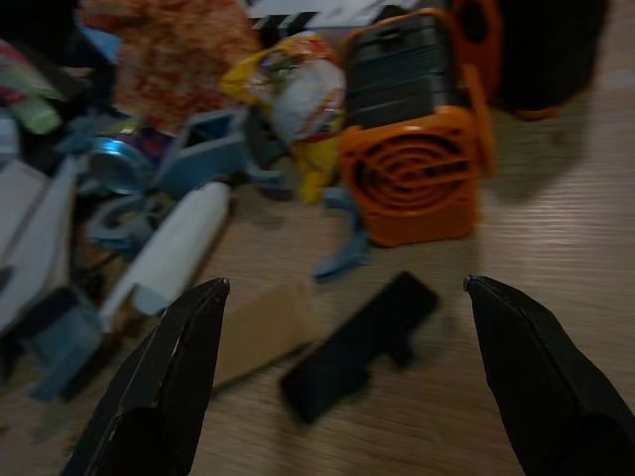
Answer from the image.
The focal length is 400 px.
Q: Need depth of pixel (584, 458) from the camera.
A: 63 mm.
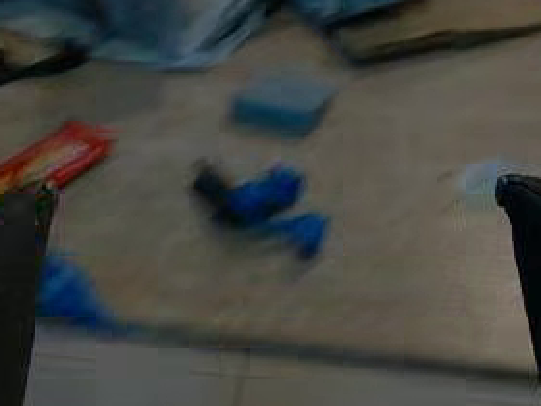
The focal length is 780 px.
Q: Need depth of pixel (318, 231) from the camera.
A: 304 mm.
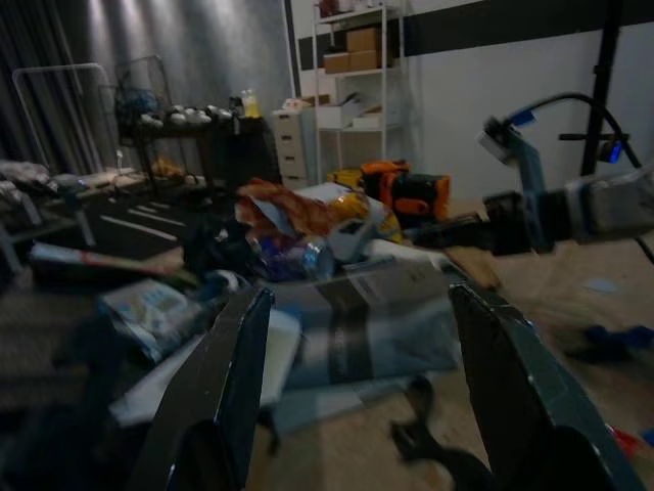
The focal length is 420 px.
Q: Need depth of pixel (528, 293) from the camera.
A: 461 mm.
